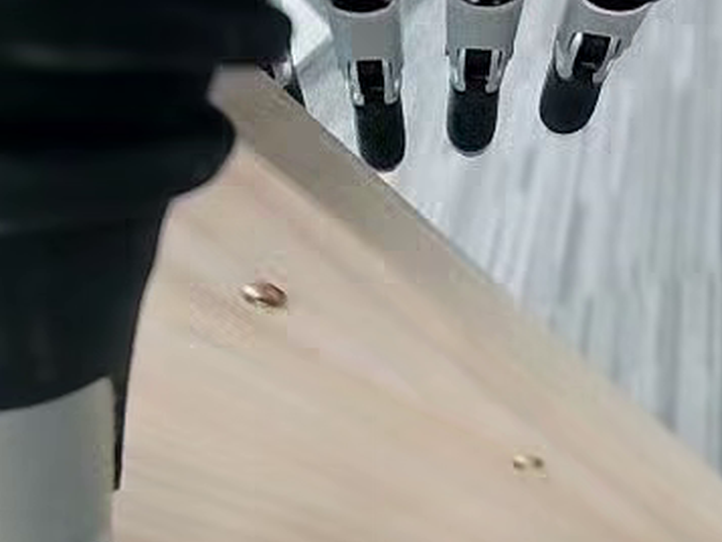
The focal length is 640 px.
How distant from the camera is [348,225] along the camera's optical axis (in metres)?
0.094

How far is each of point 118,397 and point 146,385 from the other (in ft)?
0.223

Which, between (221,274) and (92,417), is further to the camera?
(221,274)

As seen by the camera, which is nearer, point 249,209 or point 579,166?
point 249,209

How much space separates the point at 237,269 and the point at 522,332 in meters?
0.056

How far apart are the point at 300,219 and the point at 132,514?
212 mm

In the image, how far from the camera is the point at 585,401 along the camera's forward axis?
138 mm

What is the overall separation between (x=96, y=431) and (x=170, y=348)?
0.168ft

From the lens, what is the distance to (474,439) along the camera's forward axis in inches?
5.75

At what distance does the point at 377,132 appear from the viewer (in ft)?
0.688

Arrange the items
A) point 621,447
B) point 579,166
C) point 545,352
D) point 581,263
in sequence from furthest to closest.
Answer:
point 579,166, point 581,263, point 621,447, point 545,352

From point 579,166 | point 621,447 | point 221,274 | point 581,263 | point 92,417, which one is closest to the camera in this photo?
point 92,417

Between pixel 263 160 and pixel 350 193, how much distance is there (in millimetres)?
17

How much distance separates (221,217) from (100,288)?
0.091 ft

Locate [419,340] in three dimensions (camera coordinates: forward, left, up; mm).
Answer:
(114, -11, -13)

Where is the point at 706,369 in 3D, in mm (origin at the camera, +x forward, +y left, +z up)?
(795, -430, -122)

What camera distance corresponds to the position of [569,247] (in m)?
1.062

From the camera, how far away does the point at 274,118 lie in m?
0.084

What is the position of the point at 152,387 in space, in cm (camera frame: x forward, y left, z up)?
(14.9, 4.9, -2.7)

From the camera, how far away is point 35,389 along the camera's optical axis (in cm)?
6.3

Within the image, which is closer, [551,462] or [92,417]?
[92,417]

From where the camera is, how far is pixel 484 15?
16.0 cm

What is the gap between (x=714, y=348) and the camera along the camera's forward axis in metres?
0.802
